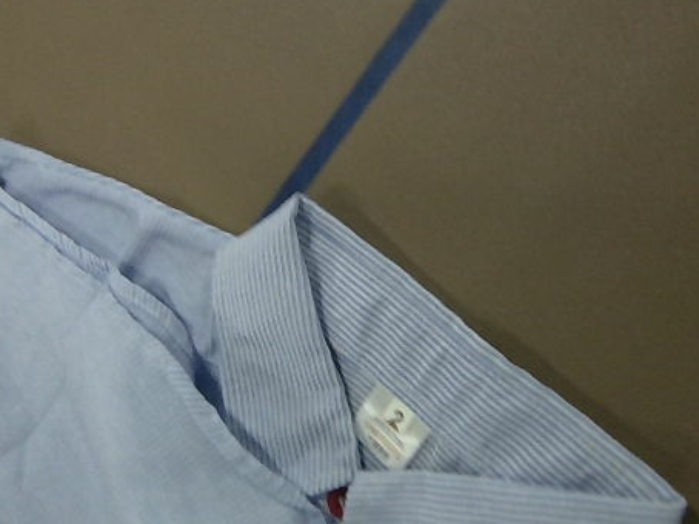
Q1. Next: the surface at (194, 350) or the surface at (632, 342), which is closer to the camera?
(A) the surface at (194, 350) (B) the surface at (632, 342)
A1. (B)

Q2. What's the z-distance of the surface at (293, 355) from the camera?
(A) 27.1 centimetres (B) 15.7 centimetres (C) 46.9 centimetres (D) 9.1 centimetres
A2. (A)

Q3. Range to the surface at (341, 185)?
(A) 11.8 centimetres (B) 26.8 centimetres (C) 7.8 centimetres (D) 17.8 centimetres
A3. (B)

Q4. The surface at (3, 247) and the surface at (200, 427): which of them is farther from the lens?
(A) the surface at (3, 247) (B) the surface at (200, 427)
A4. (A)

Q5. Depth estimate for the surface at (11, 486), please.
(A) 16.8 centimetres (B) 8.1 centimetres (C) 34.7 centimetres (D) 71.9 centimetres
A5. (C)

